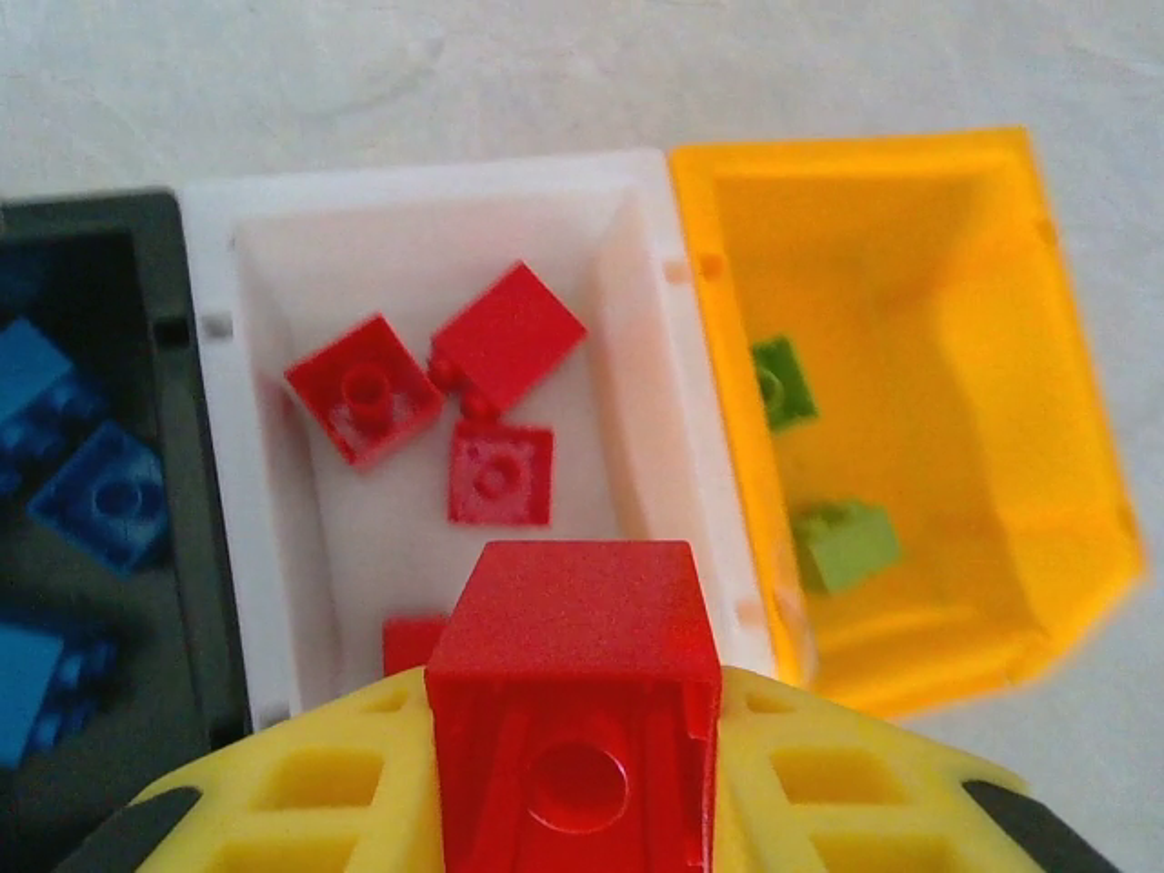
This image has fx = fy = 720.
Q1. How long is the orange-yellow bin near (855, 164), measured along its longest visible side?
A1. around 0.182 m

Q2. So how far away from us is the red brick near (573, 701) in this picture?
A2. Looks like 0.072 m.

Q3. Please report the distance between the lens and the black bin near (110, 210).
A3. I'd say 0.158 m.

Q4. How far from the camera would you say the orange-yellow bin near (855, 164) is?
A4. Close to 0.203 m.

